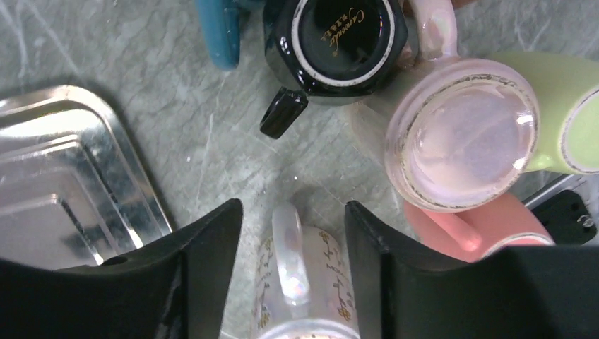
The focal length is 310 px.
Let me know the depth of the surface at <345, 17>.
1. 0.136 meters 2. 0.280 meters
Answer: 1
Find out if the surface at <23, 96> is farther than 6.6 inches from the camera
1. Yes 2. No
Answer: 1
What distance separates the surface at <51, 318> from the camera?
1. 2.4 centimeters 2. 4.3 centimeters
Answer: 2
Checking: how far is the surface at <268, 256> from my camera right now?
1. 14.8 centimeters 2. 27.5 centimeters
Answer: 2
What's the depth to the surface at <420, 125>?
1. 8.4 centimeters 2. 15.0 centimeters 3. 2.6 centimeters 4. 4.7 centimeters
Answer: 2
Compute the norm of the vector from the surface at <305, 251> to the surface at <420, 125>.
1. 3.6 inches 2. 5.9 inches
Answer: 2
